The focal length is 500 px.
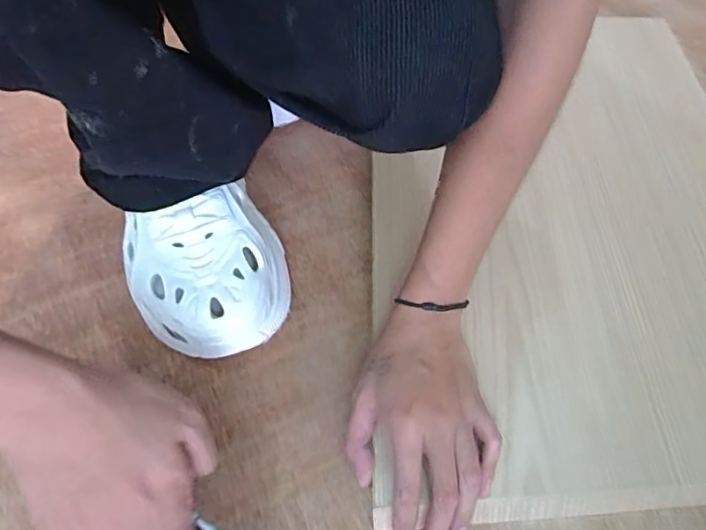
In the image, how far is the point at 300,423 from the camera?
391mm

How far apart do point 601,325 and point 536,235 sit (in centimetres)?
9.7

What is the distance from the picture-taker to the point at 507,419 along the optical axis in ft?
1.164

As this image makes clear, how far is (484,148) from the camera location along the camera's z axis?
269mm

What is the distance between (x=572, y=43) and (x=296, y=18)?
13.3 cm

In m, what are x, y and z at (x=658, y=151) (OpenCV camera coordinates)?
(0.316, -0.117, 0.471)

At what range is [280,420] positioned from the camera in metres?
0.394

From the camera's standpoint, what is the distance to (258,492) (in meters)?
0.370

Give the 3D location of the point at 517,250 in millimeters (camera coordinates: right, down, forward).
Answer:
(146, -13, 425)

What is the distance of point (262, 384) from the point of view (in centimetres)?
40.9

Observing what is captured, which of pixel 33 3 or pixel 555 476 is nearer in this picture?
pixel 33 3

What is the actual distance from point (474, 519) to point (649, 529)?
4.91 inches

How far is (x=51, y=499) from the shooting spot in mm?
295

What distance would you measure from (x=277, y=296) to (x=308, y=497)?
149 mm

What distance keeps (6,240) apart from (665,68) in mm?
706

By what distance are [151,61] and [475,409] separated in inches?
10.98

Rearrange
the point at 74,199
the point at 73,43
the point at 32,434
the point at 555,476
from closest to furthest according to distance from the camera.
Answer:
the point at 73,43 → the point at 32,434 → the point at 555,476 → the point at 74,199

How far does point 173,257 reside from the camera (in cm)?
41.0

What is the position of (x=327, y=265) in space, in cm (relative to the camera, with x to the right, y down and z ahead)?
(-2.0, -0.1, 45.9)

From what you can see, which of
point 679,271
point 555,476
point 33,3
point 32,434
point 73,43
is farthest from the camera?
point 679,271

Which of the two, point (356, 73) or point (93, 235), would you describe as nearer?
point (356, 73)

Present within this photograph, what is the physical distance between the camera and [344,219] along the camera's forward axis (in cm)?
48.2

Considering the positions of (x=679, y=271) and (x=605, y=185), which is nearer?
(x=679, y=271)
